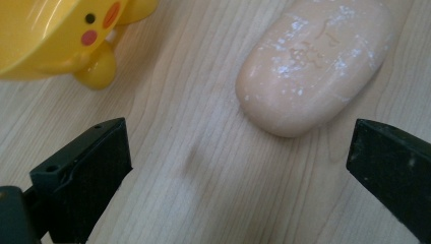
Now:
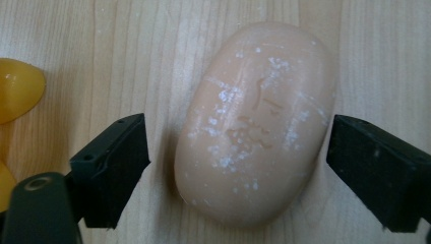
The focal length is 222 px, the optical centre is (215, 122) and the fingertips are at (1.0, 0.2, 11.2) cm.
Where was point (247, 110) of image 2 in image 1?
[310, 38]
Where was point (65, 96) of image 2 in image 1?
[169, 15]
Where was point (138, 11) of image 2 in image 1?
out of view
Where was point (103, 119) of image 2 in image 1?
[190, 38]
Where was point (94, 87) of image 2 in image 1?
[191, 14]
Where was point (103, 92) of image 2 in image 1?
[197, 19]
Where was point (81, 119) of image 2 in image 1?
[175, 34]
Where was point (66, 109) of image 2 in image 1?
[166, 24]
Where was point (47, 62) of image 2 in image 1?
out of view
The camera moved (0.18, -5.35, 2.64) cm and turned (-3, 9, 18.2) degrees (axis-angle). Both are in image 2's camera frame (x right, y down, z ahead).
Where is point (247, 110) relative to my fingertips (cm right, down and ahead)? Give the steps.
Match in image 1: (310, 38)
Lens distortion: small
With the camera's turn undone = (310, 38) rotated by (3, -9, -18.2) degrees = (242, 9)
Parallax in y = 9 - 110 = -101 px
Pixels from centre = 9 - 122 = -113 px
Depth = (focal length × move down - pixels from centre × move ahead) / parallax = (222 × (-5.35) - (-113) × 2.64) / (-101) = (-1187.7 - (-298.32)) / (-101) = -889.38 / (-101) = 8.8 cm
Right of the camera = (x - centre x) × depth / focal length = (247 - 215) × 8.8 / 222 = 1.3 cm
Down from the camera = (y - centre y) × depth / focal length = (110 - 122) × 8.8 / 222 = -0.5 cm
Offset = (right, down, depth) - fingertips = (1.3, -0.5, 8.8) - (1.0, 0.2, 11.2) = (0.3, -0.7, -2.4) cm
Between the fingers? maybe
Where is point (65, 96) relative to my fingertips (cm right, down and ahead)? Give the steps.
Match in image 1: (169, 15)
Lens distortion: small
With the camera's turn undone = (169, 15) rotated by (3, -9, -18.2) degrees = (93, 21)
Parallax in y = 21 - 96 = -75 px
Pixels from centre = 21 - 122 = -101 px
Depth = (focal length × move down - pixels from centre × move ahead) / parallax = (222 × (-5.35) - (-101) × 2.64) / (-75) = (-1187.7 - (-266.64)) / (-75) = -921.06 / (-75) = 12.3 cm
Right of the camera = (x - centre x) × depth / focal length = (65 - 215) × 12.3 / 222 = -8.3 cm
Down from the camera = (y - centre y) × depth / focal length = (96 - 122) × 12.3 / 222 = -1.4 cm
Offset = (right, down, depth) - fingertips = (-8.3, -1.4, 12.3) - (1.0, 0.2, 11.2) = (-9.3, -1.6, 1.1) cm
Between the fingers? no
